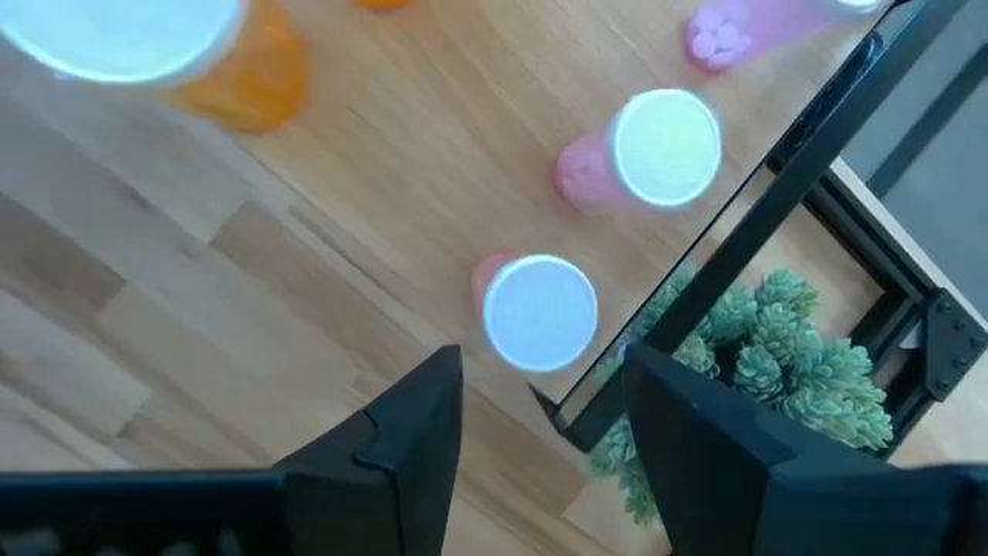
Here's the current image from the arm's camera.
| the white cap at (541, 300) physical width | 0.026 meters |
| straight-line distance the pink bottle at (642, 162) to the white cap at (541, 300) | 0.039 meters |
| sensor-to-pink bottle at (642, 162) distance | 0.113 meters |
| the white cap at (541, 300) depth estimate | 0.113 meters |
